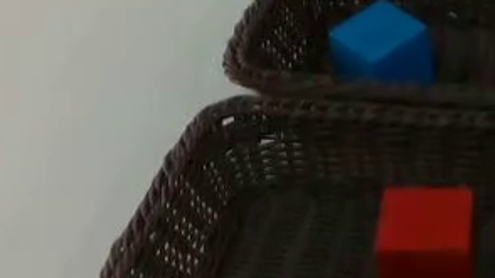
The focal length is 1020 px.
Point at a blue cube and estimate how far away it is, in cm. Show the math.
Location: (383, 44)
Endpoints: (330, 38), (429, 43)
Apparent size = sqrt((429 - 330)^2 + (43 - 38)^2) = 99 px
True size: about 6.5 cm
Distance = focal length * true size / apparent size = 1020 * 6.5 / 99 = 67.0 cm
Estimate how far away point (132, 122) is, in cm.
74.2
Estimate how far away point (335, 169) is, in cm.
63.7
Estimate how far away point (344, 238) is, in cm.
60.9
